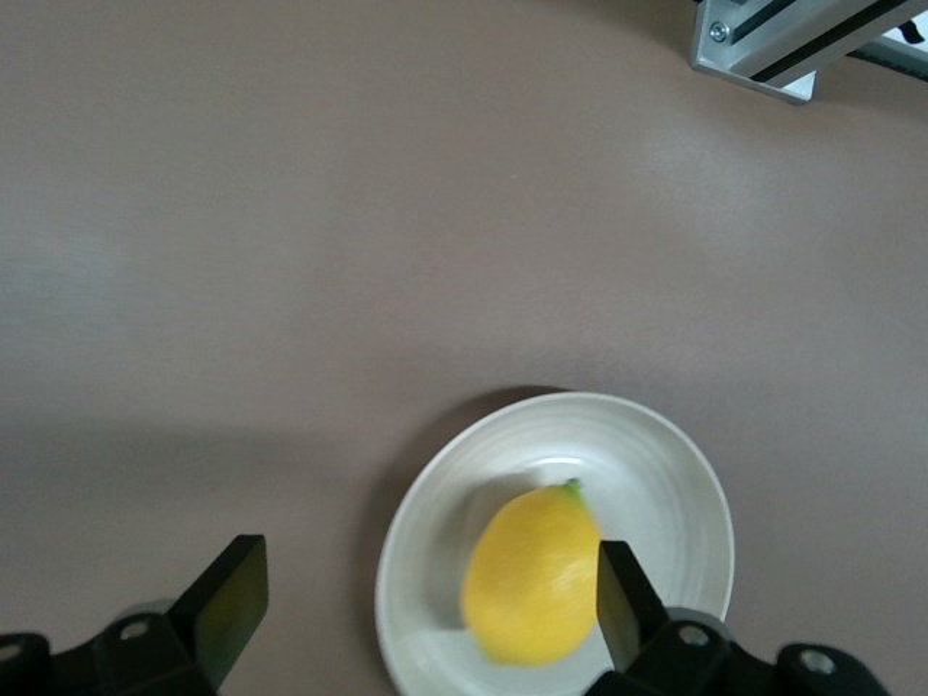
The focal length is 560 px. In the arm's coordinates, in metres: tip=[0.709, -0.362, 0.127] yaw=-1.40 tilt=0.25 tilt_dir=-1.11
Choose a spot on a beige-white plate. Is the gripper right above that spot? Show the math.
Beige-white plate: pixel (653, 492)
Spot straight below the gripper: (389, 472)
Offset right in the image ≈ 0.143 m
Offset up in the image ≈ -0.019 m
Image right, in the arm's axes = (cos(yaw), sin(yaw)) = (cos(-1.40), sin(-1.40)) = (0.170, -0.985)
Image up, in the arm's axes = (-sin(yaw), cos(yaw)) = (0.985, 0.170)
Move = offset right * image right + offset up * image up = 0.143 * (0.170, -0.985) + (-0.019) * (0.985, 0.170) = (0.006, -0.144) m
Target = tip + move = (0.709, -0.362) + (0.006, -0.144) = (0.715, -0.506) m
Distance to move = sqrt(0.006^2 + (-0.144)^2) = 0.144 m
Lined up (within 0.02 m)? 0.144 >= 0.02, so no
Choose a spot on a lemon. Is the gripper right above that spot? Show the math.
Lemon: pixel (529, 580)
Spot straight below the gripper: (389, 472)
Offset right in the image ≈ 0.053 m
Offset up in the image ≈ -0.036 m
Image right, in the arm's axes = (cos(yaw), sin(yaw)) = (cos(-1.40), sin(-1.40)) = (0.170, -0.985)
Image up, in the arm's axes = (-sin(yaw), cos(yaw)) = (0.985, 0.170)
Move = offset right * image right + offset up * image up = 0.053 * (0.170, -0.985) + (-0.036) * (0.985, 0.170) = (-0.026, -0.058) m
Target = tip + move = (0.709, -0.362) + (-0.026, -0.058) = (0.683, -0.420) m
Distance to move = sqrt((-0.026)^2 + (-0.058)^2) = 0.064 m
Lined up (within 0.02 m)? 0.064 >= 0.02, so no
